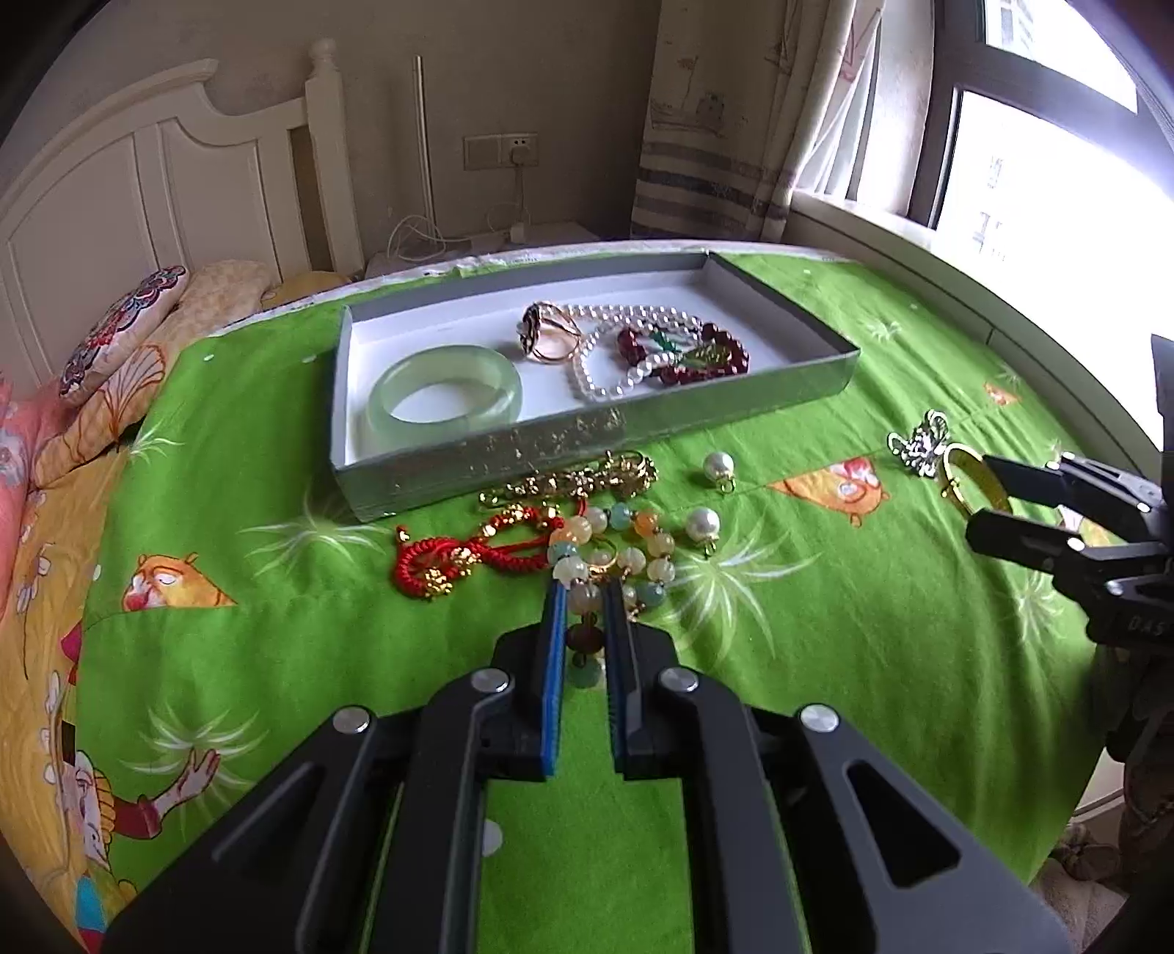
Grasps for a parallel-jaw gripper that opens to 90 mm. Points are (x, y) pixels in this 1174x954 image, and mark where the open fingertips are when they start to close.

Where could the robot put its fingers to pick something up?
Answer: [[681, 462], [754, 487]]

